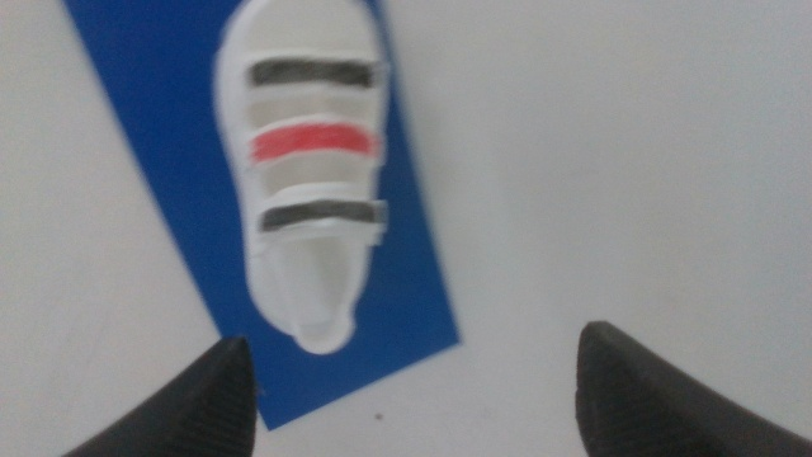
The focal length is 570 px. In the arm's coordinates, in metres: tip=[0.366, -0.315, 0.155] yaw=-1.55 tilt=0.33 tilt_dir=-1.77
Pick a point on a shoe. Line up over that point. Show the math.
Shoe: pixel (311, 160)
Going straight down, the gripper lands at: (328, 211)
Offset right in the image ≈ -0.004 m
Offset up in the image ≈ 0.018 m
Image right, in the arm's axes = (cos(yaw), sin(yaw)) = (cos(-1.55), sin(-1.55)) = (0.021, -1.000)
Image up, in the arm's axes = (-sin(yaw), cos(yaw)) = (1.000, 0.021)
Move = offset right * image right + offset up * image up = -0.004 * (0.021, -1.000) + 0.018 * (1.000, 0.021) = (0.018, 0.004) m
Goal = tip + move = (0.366, -0.315) + (0.018, 0.004) = (0.384, -0.311) m
Length of the move = sqrt(0.018^2 + 0.004^2) = 0.018 m
Lined up to begin with (within 0.02 m)? 0.018 < 0.02, so yes
